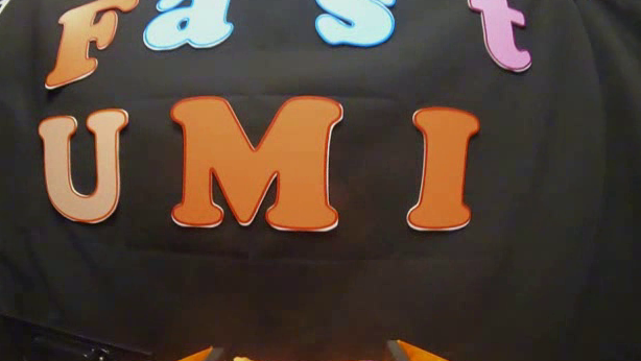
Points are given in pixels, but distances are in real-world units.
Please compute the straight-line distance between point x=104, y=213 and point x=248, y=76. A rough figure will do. 54cm.
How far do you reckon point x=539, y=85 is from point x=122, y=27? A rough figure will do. 121cm.
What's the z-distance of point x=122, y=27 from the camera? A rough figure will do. 77cm.
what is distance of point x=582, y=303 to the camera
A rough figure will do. 82cm.
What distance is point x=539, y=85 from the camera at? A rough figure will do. 83cm.
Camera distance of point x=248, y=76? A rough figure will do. 78cm.
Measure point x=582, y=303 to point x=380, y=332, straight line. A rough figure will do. 73cm.
